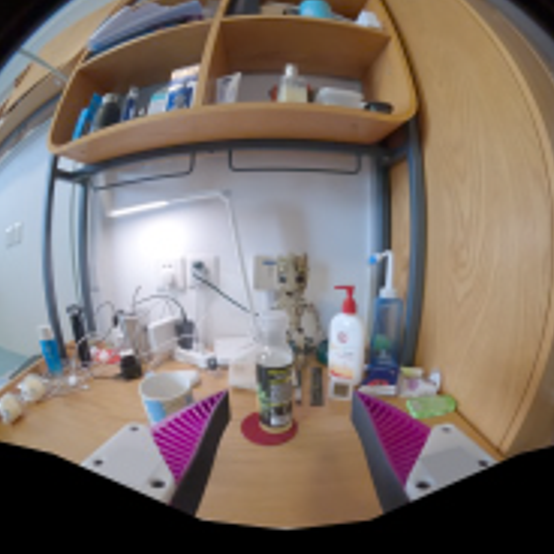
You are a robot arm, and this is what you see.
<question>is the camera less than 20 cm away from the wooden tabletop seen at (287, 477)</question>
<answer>No</answer>
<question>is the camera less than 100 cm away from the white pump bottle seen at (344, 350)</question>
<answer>Yes</answer>
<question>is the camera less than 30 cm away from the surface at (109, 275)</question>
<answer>No</answer>
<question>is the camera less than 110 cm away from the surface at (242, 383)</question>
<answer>Yes</answer>
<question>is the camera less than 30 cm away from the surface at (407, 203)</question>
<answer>No</answer>
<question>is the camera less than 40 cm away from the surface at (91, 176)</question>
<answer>No</answer>
